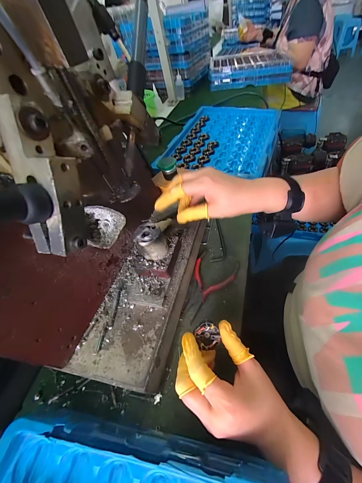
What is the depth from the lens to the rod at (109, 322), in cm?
26.4
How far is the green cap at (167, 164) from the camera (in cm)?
40.0
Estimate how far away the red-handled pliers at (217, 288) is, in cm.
32.9
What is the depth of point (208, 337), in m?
0.230
